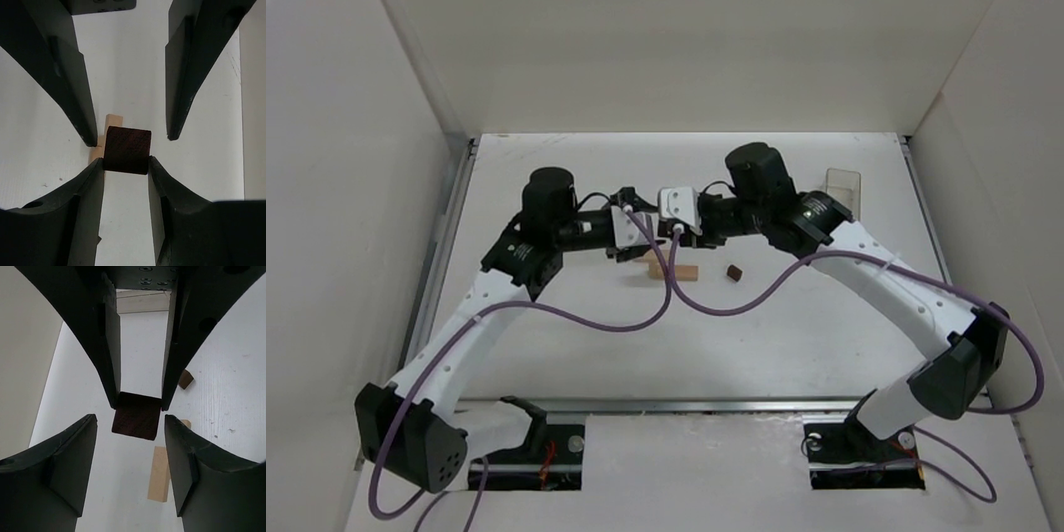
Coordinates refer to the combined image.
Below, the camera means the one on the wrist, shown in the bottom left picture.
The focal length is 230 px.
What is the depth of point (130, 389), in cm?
51.6
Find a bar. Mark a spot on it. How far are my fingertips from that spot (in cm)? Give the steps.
Where the fingertips would meet: pixel (128, 419), depth ≈ 14.9 cm
Bar: pixel (160, 472), depth ≈ 32.4 cm
Ahead = object depth - fingertip depth = 32.4 - 14.9 = 17.5 cm
Right of the fingertips ≈ 3.8 cm
Down from the fingertips ≈ 9.5 cm
Straight-line distance = sqrt(ahead^2 + right^2 + down^2) = sqrt(17.5^2 + 3.8^2 + 9.5^2) = 20.3 cm
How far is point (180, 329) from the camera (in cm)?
10.1
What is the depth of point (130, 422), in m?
0.152
